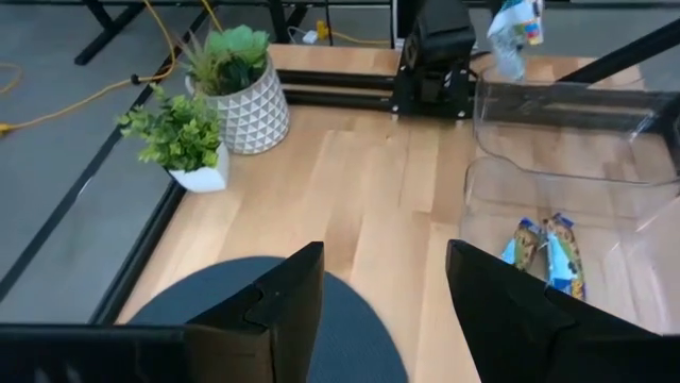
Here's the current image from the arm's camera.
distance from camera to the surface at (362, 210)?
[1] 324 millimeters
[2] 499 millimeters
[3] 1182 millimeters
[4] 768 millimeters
[2]
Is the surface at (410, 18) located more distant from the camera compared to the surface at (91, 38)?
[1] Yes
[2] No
[2]
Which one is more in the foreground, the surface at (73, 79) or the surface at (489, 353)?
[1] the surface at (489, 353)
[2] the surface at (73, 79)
[1]
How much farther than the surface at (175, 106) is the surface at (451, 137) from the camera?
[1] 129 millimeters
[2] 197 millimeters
[1]
